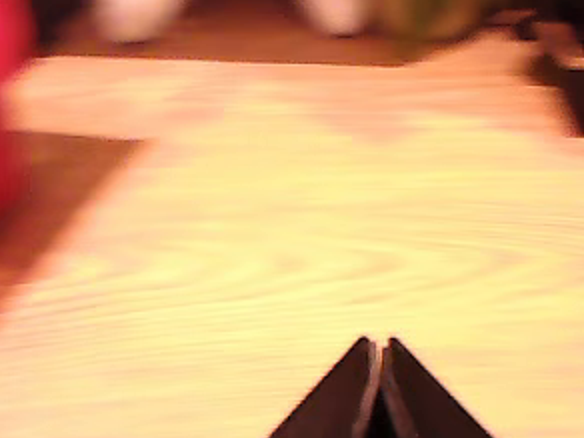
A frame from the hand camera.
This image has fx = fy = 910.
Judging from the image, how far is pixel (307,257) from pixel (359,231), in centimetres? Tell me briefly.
About 2.7 cm.
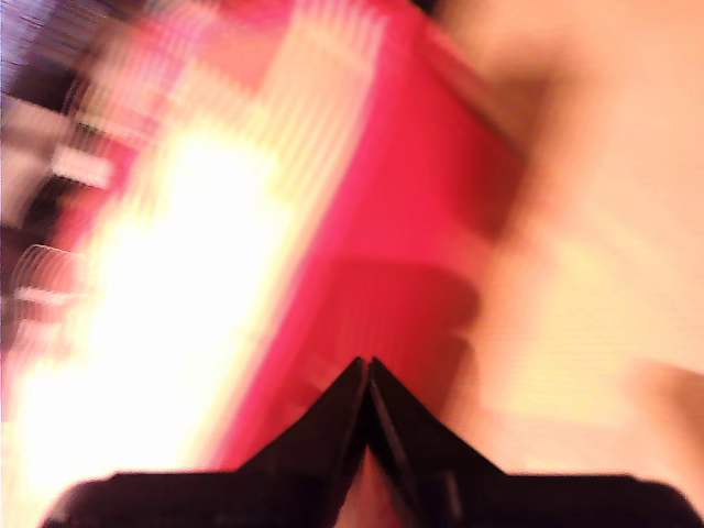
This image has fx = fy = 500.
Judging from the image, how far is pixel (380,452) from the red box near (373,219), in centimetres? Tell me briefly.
About 12.2 cm.
